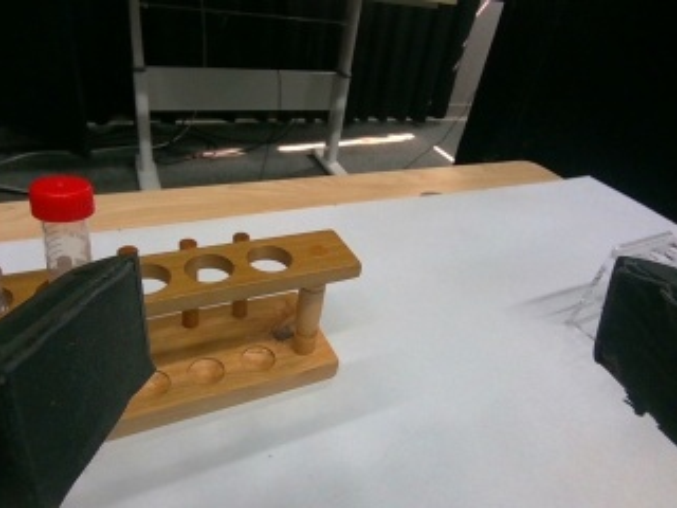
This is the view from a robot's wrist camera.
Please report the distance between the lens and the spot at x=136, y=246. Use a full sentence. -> The depth of the spot at x=136, y=246 is 14.0 in.
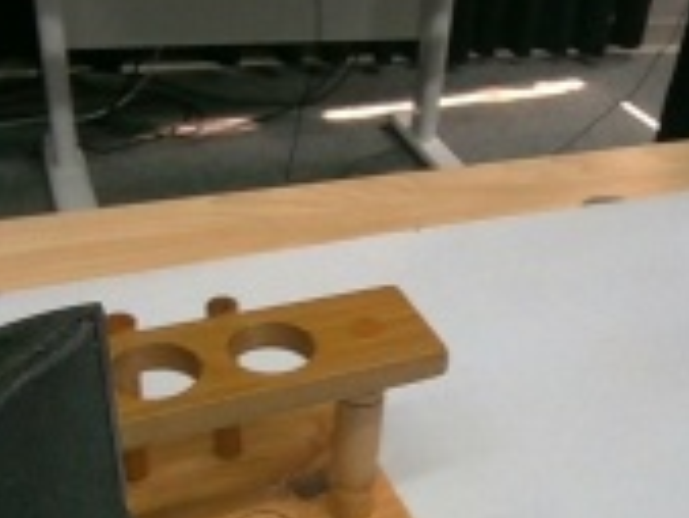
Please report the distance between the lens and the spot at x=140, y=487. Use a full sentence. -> The depth of the spot at x=140, y=487 is 11.3 in.
